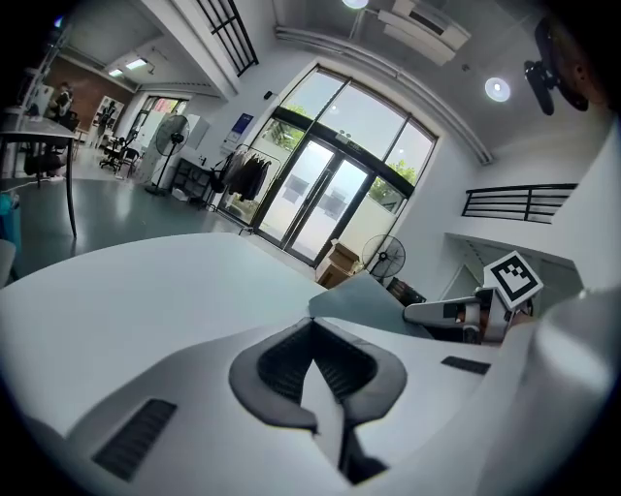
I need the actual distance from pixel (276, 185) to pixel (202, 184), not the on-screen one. Around 149.5 centimeters.
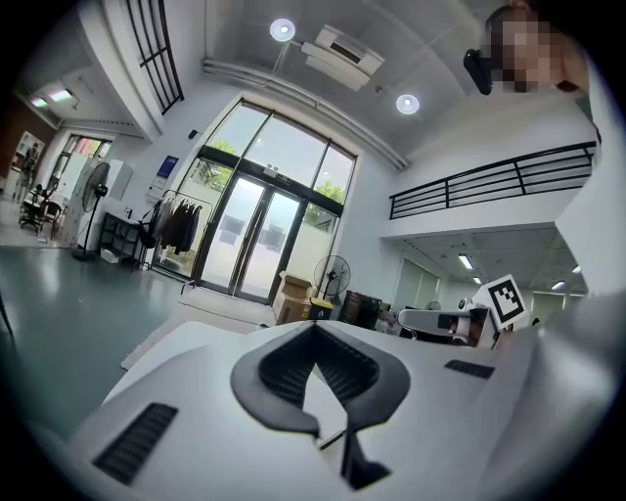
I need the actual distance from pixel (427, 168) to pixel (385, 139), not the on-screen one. Around 173.6 centimeters.
